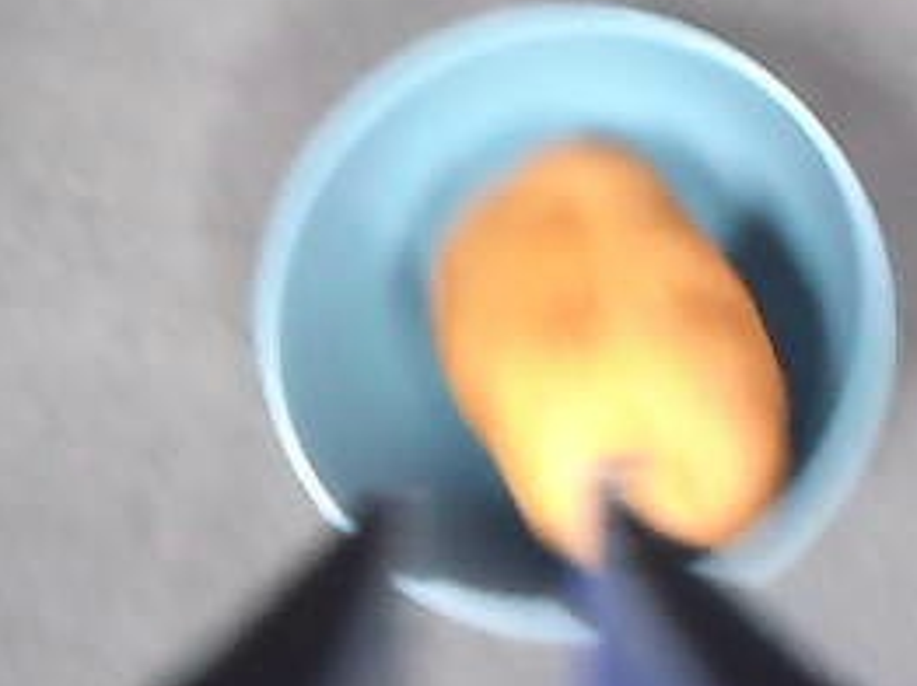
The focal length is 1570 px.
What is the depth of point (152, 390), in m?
0.369
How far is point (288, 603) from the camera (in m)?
0.106
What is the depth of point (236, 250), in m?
0.373
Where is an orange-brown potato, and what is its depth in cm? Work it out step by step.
Position in the image: (607, 355)
Edges: (506, 183), (719, 545)
Span in pixels = sqrt((719 - 506)**2 + (545 - 183)**2) = 420 px
Actual span ~ 8.3 cm
Depth = focal length * actual span / span in pixels = 1570 * 8.3 / 420 = 31.0 cm
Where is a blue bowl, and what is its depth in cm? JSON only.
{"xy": [498, 85], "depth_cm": 32.9}
